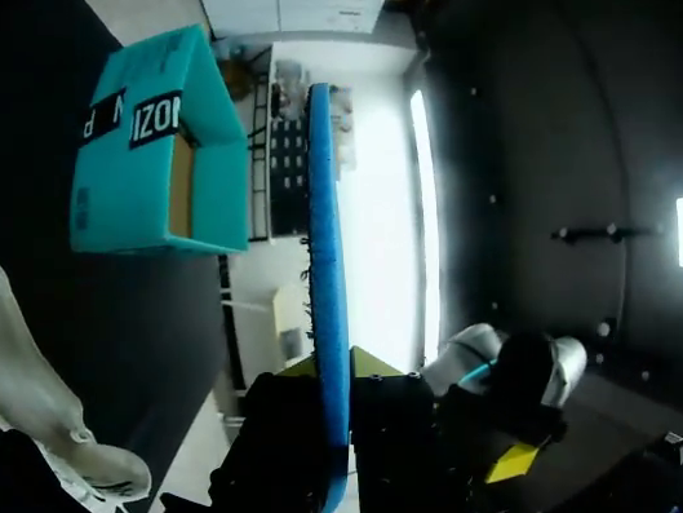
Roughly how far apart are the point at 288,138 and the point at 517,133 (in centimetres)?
248.9

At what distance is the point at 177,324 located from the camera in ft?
1.638

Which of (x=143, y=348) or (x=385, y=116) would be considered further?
(x=385, y=116)

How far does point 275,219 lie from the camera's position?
266.1 cm

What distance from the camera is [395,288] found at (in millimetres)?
3298

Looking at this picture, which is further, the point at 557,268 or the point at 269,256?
the point at 269,256

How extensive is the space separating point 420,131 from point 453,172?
651mm

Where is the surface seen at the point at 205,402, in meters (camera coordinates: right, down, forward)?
(-1.282, 1.394, 2.087)

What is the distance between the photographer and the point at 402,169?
329.7 centimetres

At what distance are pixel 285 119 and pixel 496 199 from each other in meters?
2.598

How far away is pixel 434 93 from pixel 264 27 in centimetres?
226.1

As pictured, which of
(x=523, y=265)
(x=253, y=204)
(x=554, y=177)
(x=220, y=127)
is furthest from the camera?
(x=253, y=204)

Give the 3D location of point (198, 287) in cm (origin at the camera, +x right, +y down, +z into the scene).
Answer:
(-37.5, 8.4, 64.3)

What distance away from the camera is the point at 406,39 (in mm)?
2606

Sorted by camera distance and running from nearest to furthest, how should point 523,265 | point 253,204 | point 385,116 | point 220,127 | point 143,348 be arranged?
point 143,348, point 220,127, point 523,265, point 253,204, point 385,116

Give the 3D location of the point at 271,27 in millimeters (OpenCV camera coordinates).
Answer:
(-801, -2556, 2187)

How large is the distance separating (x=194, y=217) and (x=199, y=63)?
1.266 ft

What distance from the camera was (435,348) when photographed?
2.984m

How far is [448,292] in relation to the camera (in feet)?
10.119

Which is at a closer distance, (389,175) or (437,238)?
(437,238)

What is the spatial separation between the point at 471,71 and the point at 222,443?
5.330 meters

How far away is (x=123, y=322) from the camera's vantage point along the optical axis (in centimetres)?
30.5

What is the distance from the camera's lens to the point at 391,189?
326.8 cm
